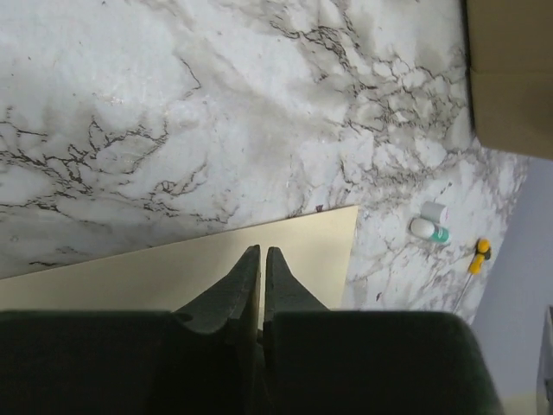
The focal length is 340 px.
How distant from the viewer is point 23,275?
0.12m

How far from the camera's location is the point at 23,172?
11.6 cm

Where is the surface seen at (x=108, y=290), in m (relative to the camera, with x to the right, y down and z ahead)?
(-0.076, 0.035, 0.149)

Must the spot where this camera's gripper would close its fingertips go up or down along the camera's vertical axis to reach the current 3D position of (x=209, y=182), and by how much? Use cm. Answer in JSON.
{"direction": "up", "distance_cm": 3.3}

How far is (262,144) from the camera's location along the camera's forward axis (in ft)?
0.61

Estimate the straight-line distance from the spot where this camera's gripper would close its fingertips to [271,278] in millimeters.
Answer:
45

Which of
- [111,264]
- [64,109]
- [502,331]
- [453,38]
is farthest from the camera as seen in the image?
[502,331]

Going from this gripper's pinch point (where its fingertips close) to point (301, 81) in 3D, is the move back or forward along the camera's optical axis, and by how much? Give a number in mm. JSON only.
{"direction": "forward", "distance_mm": 43}

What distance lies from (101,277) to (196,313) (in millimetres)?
89

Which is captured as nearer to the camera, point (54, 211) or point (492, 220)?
point (54, 211)

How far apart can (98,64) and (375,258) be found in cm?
26.3

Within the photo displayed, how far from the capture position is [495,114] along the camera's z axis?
34.0 cm

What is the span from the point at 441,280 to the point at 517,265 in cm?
30.8

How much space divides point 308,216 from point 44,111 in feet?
0.51

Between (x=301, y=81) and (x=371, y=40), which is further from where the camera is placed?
(x=371, y=40)

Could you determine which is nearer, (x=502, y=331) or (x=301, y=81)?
(x=301, y=81)

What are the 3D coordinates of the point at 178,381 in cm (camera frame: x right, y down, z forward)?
(-1.3, 2.2, 4.3)

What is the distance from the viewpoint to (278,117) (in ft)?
0.61

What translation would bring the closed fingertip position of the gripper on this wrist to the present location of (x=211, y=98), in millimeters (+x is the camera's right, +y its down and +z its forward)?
(-25, -72, 8)

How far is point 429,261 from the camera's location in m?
0.41

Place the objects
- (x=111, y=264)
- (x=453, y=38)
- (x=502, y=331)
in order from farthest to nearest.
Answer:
(x=502, y=331) > (x=453, y=38) > (x=111, y=264)

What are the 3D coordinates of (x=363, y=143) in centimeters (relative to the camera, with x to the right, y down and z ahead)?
(6.2, -5.0, 24.9)

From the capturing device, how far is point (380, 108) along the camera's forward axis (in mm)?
251

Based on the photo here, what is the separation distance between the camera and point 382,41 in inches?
9.09

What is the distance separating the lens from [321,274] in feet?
0.85

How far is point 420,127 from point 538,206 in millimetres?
512

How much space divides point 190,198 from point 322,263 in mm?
127
